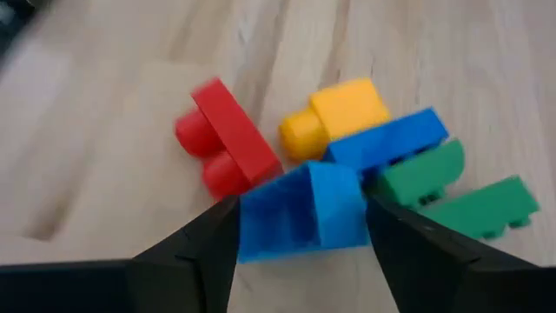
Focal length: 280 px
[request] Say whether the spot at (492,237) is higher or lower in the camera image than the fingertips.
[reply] lower
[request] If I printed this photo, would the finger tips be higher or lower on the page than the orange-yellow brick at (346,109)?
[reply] lower
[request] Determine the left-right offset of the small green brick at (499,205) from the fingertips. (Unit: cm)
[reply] right by 9.5
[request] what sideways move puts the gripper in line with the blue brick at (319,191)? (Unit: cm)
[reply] right by 0.5
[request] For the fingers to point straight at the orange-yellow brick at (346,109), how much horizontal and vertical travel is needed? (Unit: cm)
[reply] right by 2.6, up by 2.6
